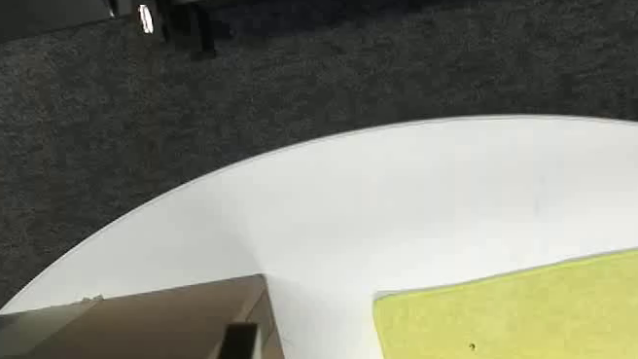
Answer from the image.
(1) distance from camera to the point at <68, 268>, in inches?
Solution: Approximately 26.0 in
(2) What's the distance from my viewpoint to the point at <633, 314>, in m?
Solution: Approximately 0.583 m
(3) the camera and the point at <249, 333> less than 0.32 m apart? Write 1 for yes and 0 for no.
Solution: 1
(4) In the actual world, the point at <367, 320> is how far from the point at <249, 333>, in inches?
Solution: Approximately 19.2 in
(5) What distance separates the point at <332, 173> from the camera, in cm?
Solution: Approximately 60.7 cm
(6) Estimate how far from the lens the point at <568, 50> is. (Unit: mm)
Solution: Approximately 1301 mm
